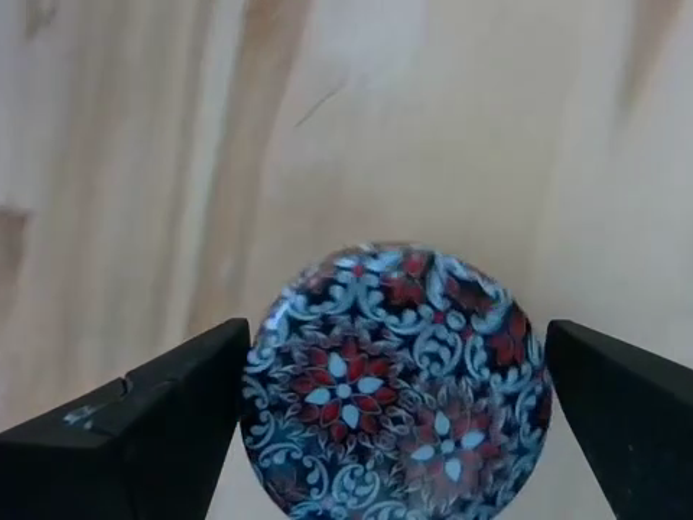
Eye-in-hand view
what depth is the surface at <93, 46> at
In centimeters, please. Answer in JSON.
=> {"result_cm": 12.2}
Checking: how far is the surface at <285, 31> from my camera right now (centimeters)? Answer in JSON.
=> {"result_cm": 12.6}
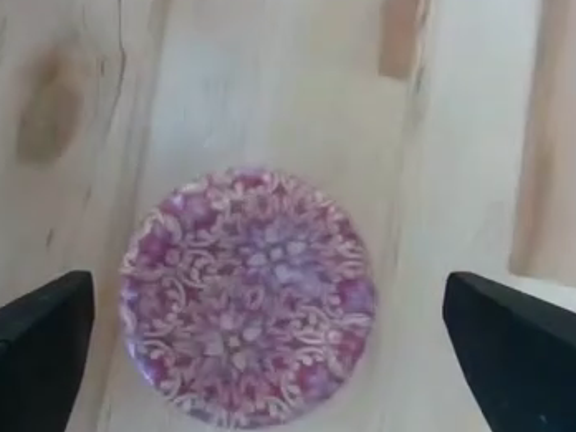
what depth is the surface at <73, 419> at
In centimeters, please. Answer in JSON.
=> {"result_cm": 14.5}
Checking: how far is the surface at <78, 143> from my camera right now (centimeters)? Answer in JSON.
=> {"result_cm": 15.2}
